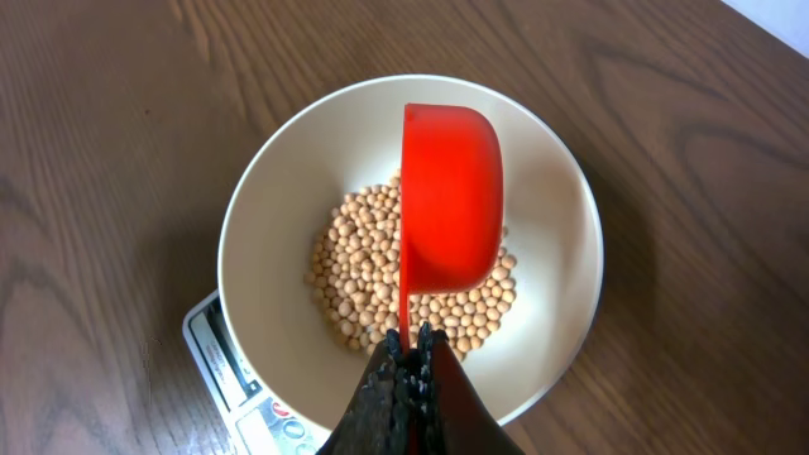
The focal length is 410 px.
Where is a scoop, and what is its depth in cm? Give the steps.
Position in the image: (450, 145)
Endpoints: (401, 226), (500, 228)
Apparent span = sqrt((500 - 401)^2 + (228 - 226)^2) = 99 px
Actual span ≈ 2.7 cm
Depth = focal length * actual span / apparent span = 410 * 2.7 / 99 = 11.2 cm
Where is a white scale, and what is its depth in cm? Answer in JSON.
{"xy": [268, 431], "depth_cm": 23.9}
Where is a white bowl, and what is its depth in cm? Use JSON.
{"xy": [330, 153], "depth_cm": 22.8}
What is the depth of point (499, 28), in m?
0.331
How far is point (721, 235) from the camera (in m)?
0.258
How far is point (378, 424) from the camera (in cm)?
6.4
